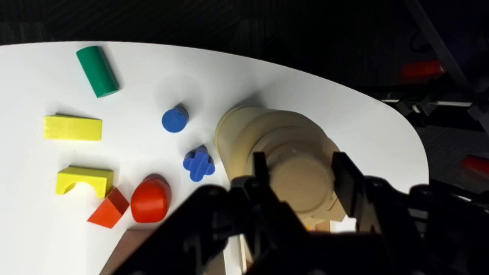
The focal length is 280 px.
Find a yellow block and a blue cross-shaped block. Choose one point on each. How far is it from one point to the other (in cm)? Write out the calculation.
Yellow block: pixel (73, 128), depth ≈ 37.3 cm
Blue cross-shaped block: pixel (197, 161), depth ≈ 37.5 cm
Difference in the image plane ≈ 17.0 cm
Depth difference = 37.5 - 37.3 = 0.2 cm
Total distance = √(difference in the image plane² + depth difference²) = √(17.0² + 0.2²) = 17.0 cm
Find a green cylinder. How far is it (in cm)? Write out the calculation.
Position in the image: (92, 58)
Edge pixels: (87, 47), (109, 94)
Size in the image = √((109 - 87)² + (94 - 47)²) = 52 px
Actual size ≈ 6.3 cm
Depth = focal length · actual size / size in the image = 280 · 6.3 / 52 = 33.9 cm
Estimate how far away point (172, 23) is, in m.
1.11
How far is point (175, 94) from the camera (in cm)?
39.8
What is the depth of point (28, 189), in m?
0.39
